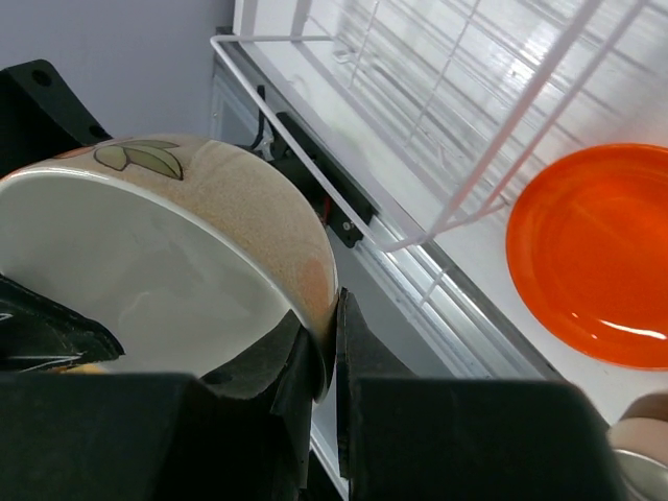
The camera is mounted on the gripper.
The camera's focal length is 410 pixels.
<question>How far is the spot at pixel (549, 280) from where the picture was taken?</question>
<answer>31.2 centimeters</answer>
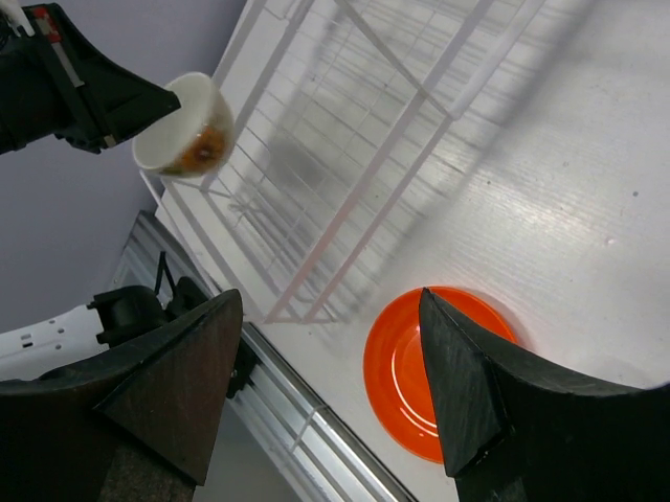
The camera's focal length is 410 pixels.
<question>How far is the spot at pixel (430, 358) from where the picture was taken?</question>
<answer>12.6 centimeters</answer>
